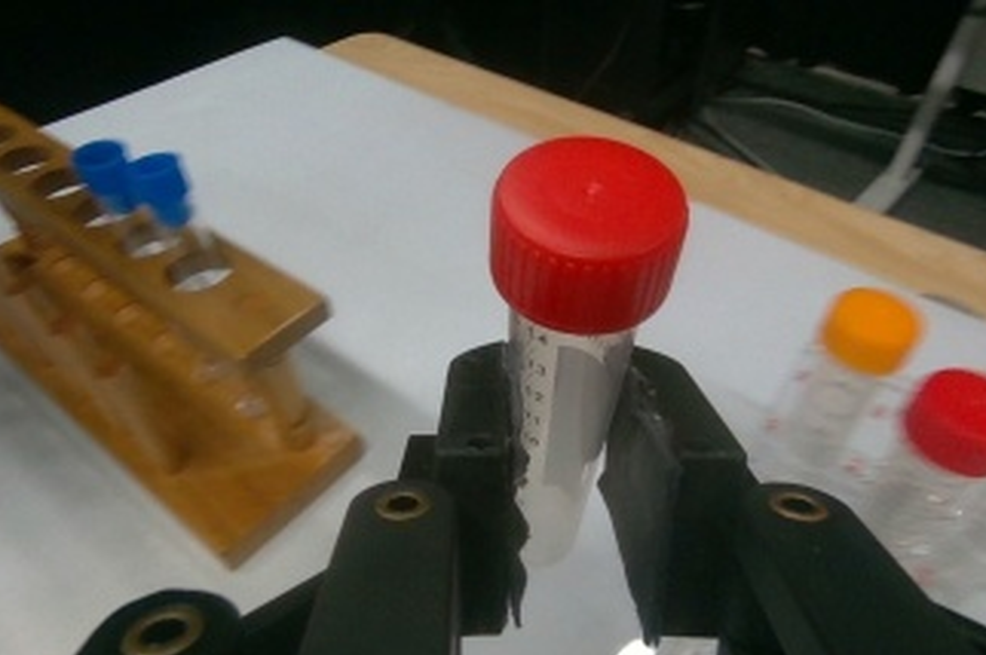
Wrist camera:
> i wonder if the red cap located at x=589, y=197 is wider than 0.03 meters
Return JSON.
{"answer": false}
> For the log: distance between the wooden test-tube rack located at x=154, y=359 and the red cap located at x=589, y=197 in meters? Round it. Return JSON.
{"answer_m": 0.28}
> How far into the scene is the wooden test-tube rack, counting from the camera in meters? Round it. Return JSON.
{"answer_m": 0.29}
